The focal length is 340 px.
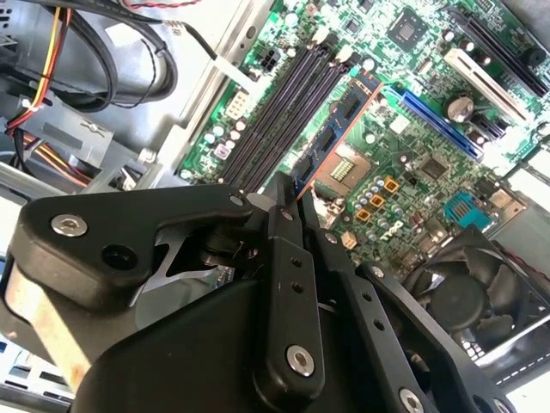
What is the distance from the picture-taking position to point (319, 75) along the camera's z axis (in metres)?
0.253

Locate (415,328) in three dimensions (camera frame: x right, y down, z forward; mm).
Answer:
(41, 35, 97)

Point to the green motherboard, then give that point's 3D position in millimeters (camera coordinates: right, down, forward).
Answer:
[412,171], at (123, -30, 301)

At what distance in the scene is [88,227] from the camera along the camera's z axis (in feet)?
0.235

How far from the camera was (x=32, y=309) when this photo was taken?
0.228ft

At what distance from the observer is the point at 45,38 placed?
252 millimetres

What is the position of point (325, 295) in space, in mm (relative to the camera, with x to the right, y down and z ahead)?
(15, 26, 99)

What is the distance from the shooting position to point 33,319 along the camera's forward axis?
70 mm

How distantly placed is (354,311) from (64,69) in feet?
0.947

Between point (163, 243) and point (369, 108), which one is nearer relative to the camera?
point (163, 243)

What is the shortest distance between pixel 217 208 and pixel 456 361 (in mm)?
76

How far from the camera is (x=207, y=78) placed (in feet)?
0.894

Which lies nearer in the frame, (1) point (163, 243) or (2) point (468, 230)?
(1) point (163, 243)

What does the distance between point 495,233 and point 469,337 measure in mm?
101

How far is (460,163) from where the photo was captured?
29.8 centimetres

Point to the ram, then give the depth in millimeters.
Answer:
(339, 130), 135 millimeters

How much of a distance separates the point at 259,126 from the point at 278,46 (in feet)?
0.195

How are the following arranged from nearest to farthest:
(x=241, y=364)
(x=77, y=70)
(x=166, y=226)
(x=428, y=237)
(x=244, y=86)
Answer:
(x=241, y=364), (x=166, y=226), (x=244, y=86), (x=77, y=70), (x=428, y=237)

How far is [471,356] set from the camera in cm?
22.4
